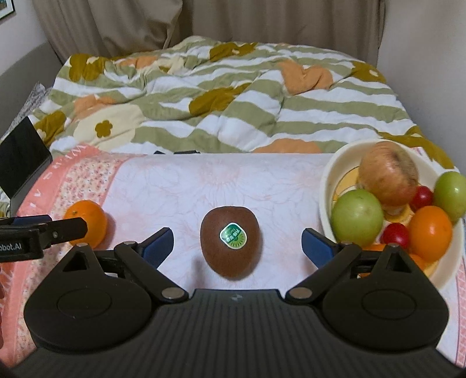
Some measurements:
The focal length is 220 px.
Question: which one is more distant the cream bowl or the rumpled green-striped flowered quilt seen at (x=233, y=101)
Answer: rumpled green-striped flowered quilt

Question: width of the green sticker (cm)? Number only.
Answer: 2.1

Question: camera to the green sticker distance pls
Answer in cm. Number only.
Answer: 16.5

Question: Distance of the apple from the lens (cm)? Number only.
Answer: 15.9

